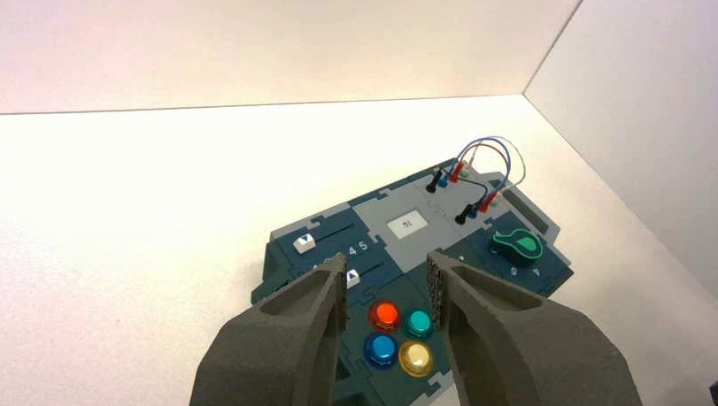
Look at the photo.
### Which is closer to the camera if you compare pixel 556,273 and pixel 648,30?
pixel 556,273

### Which is closer to the camera if you compare pixel 537,371 and pixel 282,7?
pixel 537,371

### Which is closer to the camera if you compare pixel 65,273 and pixel 648,352?
pixel 65,273

### What's the camera depth reading for pixel 391,205, in cm?
47.1

### need distance pixel 648,352 to pixel 65,273
[cm]
73.7

